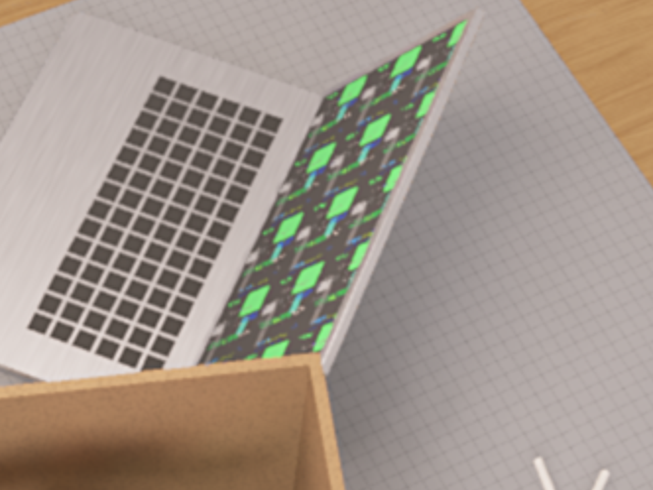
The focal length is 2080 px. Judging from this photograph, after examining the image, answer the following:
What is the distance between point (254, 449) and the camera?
4.763 feet

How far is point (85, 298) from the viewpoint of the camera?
1.615 metres

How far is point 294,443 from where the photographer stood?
1454mm

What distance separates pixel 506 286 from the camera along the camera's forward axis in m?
1.662

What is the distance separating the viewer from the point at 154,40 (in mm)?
1753

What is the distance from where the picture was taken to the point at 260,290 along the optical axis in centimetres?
157.1

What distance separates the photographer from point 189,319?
63.46 inches

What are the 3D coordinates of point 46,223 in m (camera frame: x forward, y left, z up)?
(1.650, 0.223, 0.017)

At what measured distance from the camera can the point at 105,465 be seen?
56.51 inches

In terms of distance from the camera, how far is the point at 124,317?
1.608 meters
